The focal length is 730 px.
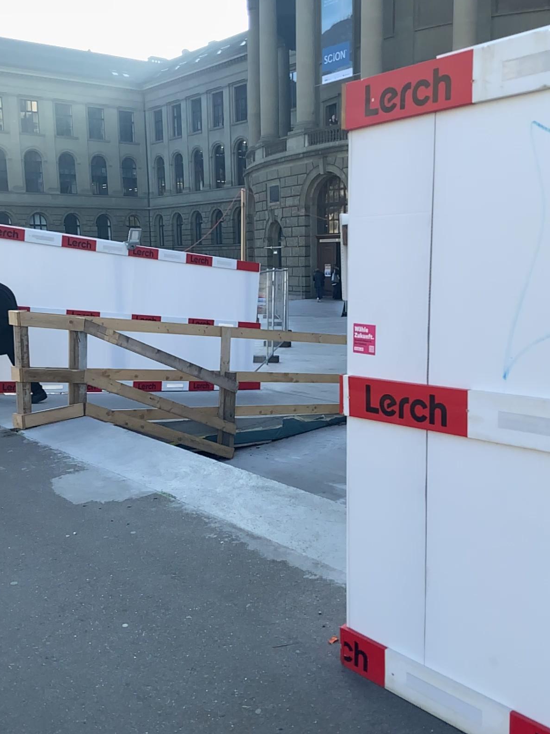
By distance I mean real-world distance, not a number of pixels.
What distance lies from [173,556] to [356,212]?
6.99ft

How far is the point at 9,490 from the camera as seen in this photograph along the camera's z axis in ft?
15.8

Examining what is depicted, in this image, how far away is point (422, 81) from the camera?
225 centimetres

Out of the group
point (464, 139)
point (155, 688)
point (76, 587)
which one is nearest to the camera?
point (464, 139)

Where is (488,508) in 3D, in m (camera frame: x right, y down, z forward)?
(0.65, 0.43, 2.24)

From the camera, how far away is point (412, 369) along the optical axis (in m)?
2.43

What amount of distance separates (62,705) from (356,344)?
64.3 inches

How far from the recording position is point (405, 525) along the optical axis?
99.0 inches

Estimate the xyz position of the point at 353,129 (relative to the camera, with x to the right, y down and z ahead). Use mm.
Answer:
(264, -799, 2481)

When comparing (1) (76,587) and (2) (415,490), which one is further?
(1) (76,587)

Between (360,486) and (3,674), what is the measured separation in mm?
1525

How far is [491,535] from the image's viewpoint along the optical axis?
224 cm

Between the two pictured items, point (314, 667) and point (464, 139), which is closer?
point (464, 139)

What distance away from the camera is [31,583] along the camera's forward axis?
11.4ft

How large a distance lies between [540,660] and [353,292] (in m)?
1.29

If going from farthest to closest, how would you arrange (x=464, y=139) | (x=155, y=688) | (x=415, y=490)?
(x=155, y=688) > (x=415, y=490) > (x=464, y=139)

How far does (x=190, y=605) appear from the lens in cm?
326

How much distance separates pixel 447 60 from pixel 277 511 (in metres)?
2.88

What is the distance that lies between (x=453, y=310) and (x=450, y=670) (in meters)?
1.18

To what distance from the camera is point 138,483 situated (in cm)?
490

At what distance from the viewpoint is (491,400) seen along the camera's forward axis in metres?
2.17

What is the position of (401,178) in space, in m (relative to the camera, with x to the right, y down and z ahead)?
(0.41, -0.61, 2.38)

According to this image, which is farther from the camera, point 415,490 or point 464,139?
point 415,490
